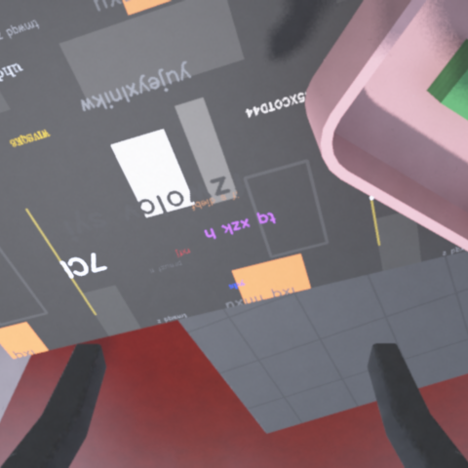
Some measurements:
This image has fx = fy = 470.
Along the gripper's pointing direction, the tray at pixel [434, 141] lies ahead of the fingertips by 0.13 metres.
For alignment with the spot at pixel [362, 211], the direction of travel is right.
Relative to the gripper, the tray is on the right.
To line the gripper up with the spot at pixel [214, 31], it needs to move 0.01 metres to the left.
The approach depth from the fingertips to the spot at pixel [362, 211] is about 0.13 metres.
